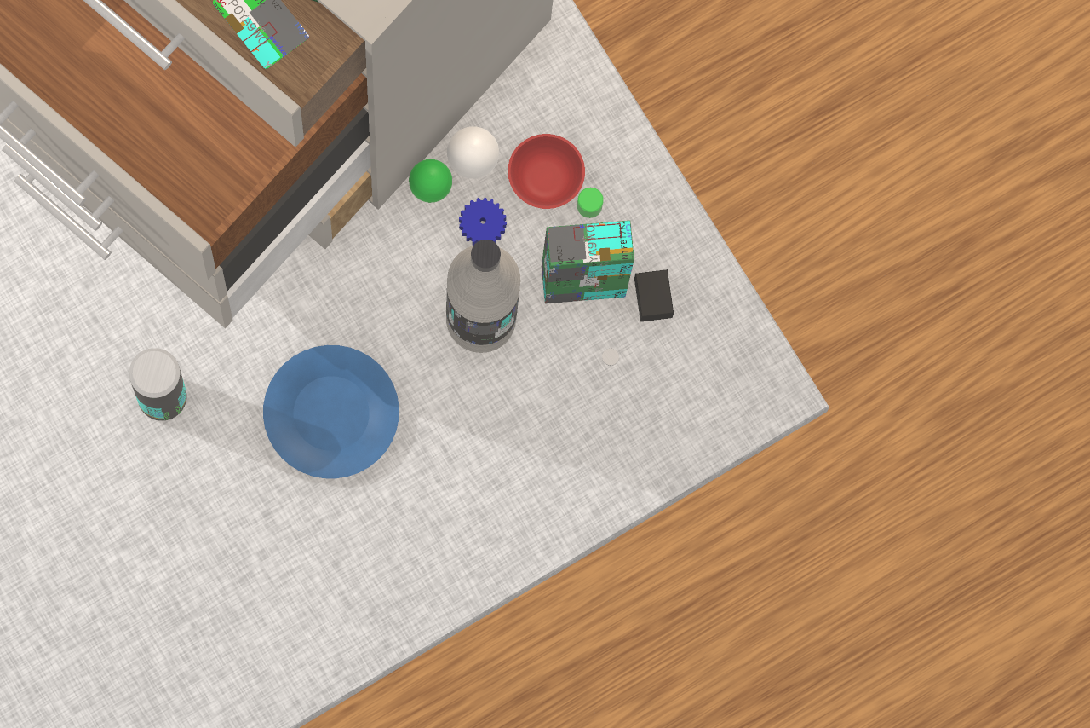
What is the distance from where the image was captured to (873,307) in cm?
510.3

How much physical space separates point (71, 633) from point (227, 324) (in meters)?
0.376

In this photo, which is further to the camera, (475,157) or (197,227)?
(475,157)

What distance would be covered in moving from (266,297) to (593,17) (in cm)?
106.6

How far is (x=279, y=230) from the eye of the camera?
3.985 metres

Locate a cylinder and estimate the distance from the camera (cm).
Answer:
(590, 202), 424.9 cm

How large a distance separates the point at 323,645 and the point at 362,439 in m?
0.225

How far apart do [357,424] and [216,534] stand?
0.191m

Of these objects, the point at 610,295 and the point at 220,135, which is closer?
the point at 220,135

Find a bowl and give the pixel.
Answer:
(546, 171)

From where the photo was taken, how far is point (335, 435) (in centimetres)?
421.3

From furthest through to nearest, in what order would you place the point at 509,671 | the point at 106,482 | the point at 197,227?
1. the point at 509,671
2. the point at 106,482
3. the point at 197,227

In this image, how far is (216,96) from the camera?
389.2cm

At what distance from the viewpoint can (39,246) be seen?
4.249 m

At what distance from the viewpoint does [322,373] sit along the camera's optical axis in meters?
4.224

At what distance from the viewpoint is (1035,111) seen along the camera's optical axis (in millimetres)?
5164

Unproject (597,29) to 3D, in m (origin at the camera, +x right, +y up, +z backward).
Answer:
(0.069, 0.440, -5.168)

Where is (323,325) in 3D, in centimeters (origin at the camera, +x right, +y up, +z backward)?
(-24.0, 4.2, -424.1)

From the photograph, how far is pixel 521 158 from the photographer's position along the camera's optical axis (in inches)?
168.24
